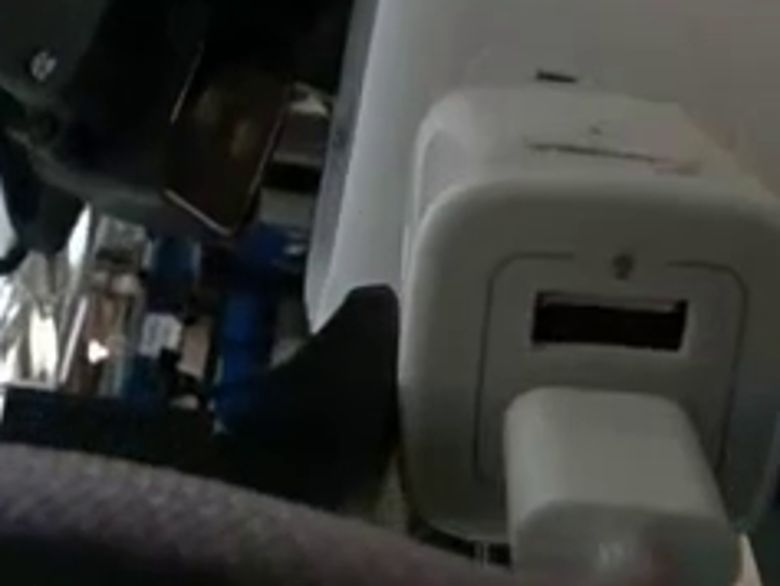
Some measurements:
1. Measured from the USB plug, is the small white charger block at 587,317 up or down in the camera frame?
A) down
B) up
B
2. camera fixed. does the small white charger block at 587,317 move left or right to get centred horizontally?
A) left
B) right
A
